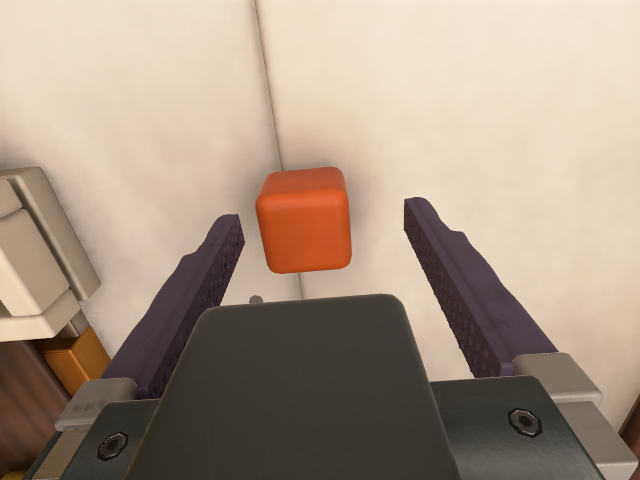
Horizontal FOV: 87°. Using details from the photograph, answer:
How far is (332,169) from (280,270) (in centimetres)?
6.7

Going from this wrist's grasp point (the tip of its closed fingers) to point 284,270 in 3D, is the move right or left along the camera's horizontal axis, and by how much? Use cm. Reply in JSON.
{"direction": "left", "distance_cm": 2.1}

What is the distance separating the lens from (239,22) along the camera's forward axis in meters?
0.19

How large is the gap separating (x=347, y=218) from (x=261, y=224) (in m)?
0.04

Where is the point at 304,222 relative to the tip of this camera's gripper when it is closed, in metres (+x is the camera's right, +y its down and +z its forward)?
(-0.009, 0.000, 0.006)

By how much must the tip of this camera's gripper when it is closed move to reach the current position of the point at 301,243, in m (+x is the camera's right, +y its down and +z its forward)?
(-0.011, 0.011, 0.012)

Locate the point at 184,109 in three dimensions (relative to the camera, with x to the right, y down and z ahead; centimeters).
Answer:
(-8.4, -8.1, 20.8)

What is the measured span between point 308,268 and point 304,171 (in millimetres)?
58

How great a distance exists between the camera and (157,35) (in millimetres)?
189

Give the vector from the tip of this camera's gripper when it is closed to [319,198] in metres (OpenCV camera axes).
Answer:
(-0.001, -0.012, 0.001)

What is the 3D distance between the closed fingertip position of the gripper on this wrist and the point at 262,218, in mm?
31

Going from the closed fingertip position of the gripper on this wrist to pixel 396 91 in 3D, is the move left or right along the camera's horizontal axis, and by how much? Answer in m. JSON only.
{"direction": "right", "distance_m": 0.042}

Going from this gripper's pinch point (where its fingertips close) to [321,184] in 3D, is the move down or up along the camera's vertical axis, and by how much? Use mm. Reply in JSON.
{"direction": "up", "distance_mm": 20}

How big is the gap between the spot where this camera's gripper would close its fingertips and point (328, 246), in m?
0.02

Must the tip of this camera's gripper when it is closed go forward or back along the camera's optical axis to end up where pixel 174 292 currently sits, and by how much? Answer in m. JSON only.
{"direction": "back", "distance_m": 0.058}

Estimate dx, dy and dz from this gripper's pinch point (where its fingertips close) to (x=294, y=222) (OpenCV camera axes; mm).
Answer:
(-14, 0, 6)

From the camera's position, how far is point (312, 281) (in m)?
0.25

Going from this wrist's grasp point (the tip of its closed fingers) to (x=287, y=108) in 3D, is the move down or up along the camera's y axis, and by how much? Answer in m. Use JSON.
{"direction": "up", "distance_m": 0.067}

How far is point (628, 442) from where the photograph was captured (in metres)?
0.34

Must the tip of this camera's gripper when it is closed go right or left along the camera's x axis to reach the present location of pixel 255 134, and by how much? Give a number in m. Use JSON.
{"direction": "left", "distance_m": 0.042}
